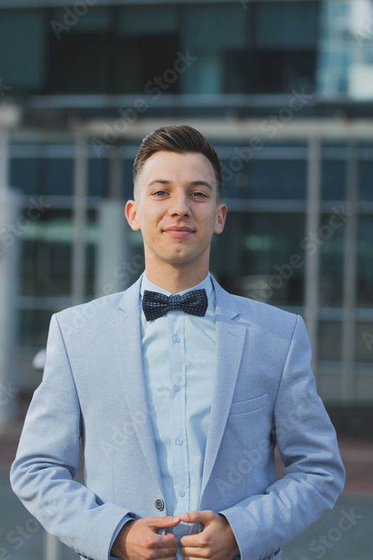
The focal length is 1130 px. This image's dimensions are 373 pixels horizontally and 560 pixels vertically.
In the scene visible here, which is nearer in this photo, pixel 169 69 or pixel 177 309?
pixel 177 309

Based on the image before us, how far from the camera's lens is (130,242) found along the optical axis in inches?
670

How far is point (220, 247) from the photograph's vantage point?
16.8 metres

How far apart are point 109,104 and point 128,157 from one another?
86cm

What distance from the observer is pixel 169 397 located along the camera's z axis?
7.95 feet

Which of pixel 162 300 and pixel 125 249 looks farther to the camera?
pixel 125 249

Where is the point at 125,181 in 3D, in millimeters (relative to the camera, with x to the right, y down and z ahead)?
(-920, -1472, 17003)

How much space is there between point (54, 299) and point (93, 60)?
3.75m

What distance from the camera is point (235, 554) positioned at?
2.31 m

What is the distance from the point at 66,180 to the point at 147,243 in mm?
15405

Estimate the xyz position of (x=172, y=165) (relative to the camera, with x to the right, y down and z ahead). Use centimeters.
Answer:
(-3, -24, 241)

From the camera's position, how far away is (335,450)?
2.47 meters

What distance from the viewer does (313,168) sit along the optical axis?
13139 mm

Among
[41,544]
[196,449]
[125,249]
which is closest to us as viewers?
[196,449]

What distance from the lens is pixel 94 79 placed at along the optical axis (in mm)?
17661

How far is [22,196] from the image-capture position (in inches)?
703

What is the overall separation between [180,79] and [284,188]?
2.37m

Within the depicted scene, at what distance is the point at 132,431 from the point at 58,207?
609 inches

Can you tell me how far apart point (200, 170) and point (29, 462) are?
0.73 m

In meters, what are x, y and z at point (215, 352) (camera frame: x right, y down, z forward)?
(0.06, 0.16, 2.45)

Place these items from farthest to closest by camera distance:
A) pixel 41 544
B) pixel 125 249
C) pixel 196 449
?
pixel 125 249 > pixel 41 544 > pixel 196 449

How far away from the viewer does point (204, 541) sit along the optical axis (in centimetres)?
224

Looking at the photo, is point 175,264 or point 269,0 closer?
point 175,264
